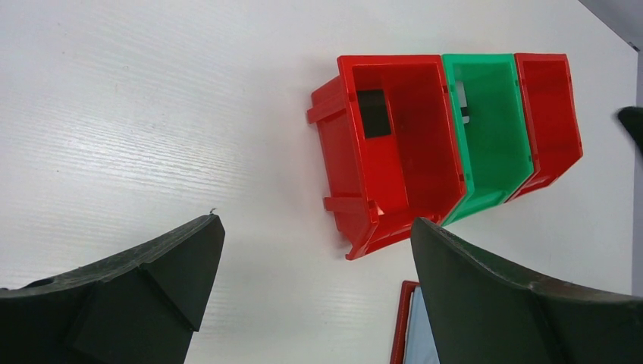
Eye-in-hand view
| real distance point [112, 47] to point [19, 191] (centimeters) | 12.3 |
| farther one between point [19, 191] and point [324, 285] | point [324, 285] |
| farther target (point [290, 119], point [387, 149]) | point [387, 149] |
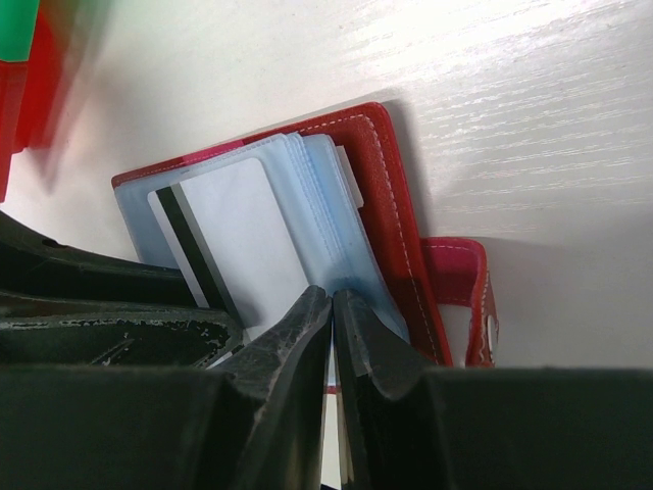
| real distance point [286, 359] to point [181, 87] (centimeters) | 13.1 |
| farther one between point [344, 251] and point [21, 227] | point [21, 227] |
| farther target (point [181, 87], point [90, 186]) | point [90, 186] |
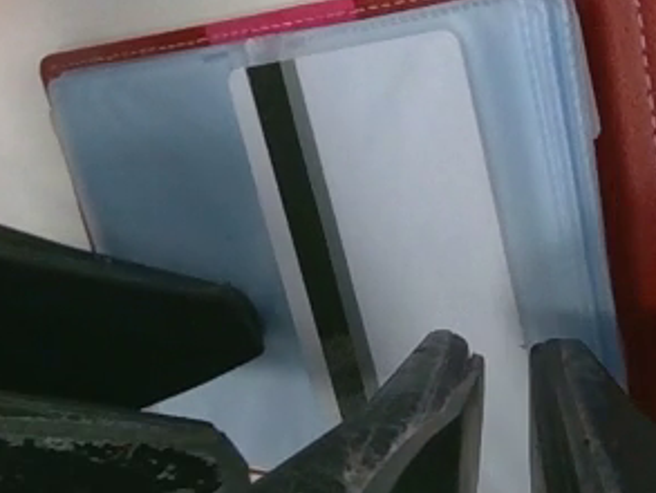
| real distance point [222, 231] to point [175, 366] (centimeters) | 3.0 |
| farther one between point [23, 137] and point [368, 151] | point [23, 137] |
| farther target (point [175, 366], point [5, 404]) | point [175, 366] |
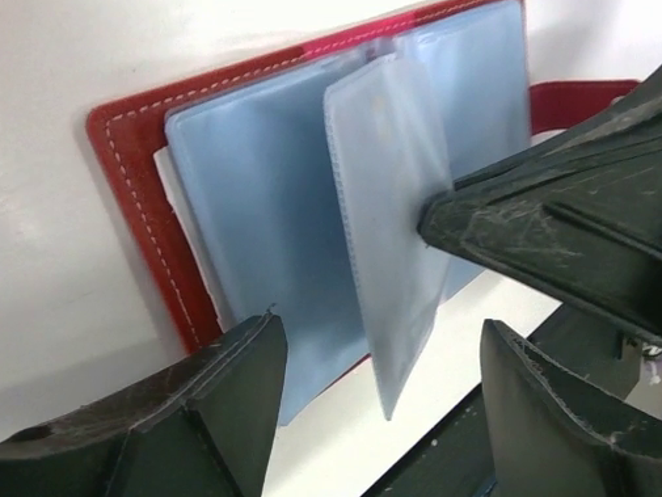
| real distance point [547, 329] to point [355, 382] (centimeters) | 13.9 |
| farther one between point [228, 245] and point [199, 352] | point [228, 245] |
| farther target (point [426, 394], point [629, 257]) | point [426, 394] |
